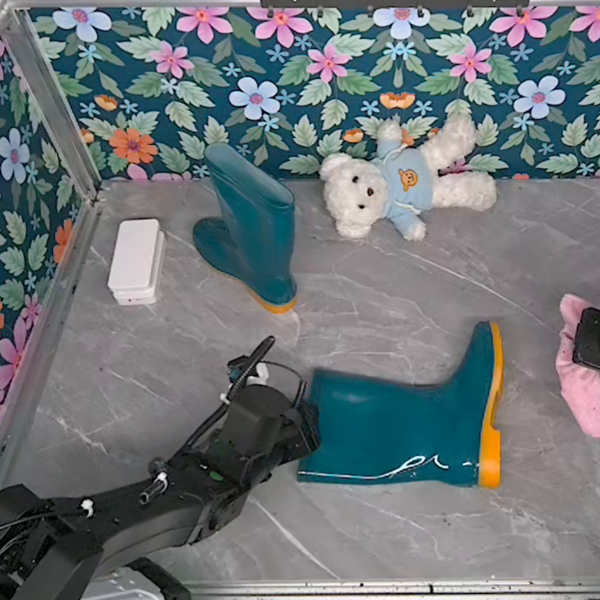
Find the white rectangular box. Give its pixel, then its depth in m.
(136, 262), 1.049 m
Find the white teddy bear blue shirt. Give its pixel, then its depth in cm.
(405, 179), 112.3 cm
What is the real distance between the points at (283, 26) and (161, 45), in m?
0.202
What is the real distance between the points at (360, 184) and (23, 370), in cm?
63.2
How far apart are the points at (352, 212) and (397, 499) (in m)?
0.474
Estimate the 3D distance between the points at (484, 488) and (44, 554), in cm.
56.7
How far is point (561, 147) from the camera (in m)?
1.198
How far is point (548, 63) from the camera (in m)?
1.070
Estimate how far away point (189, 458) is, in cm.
68.2
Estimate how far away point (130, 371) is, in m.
0.986
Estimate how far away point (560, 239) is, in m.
1.146
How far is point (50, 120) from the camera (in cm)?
111.2
